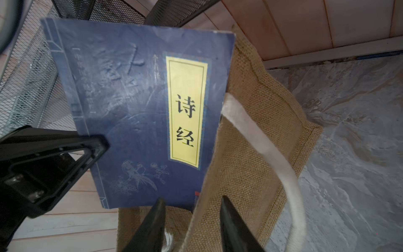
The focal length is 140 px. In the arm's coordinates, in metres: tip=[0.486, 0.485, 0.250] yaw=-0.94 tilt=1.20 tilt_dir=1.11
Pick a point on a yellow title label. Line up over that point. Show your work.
Yellow title label: pixel (187, 83)
Where the gripper would land: (304, 209)
Error right in the image ≈ 0.022 m (as if seen from straight overhead; perspective puts the point's pixel left of the landing spot)
Error up in the image ≈ 0.071 m
Image right, in the arm's axes = (cos(yaw), sin(yaw)) = (cos(-0.94), sin(-0.94)) = (0.590, -0.808)
Image up, in the arm's axes = (-sin(yaw), cos(yaw)) = (0.808, 0.590)
Move = error right * image right + error up * image up = 0.022 * (0.590, -0.808) + 0.071 * (0.808, 0.590) = (0.070, 0.024) m
New position = tip + move = (0.486, 0.485) + (0.070, 0.024) = (0.556, 0.509) m
Length of the move = sqrt(0.070^2 + 0.024^2) = 0.074 m
Lined up already (within 0.02 m)? 0.074 >= 0.02, so no
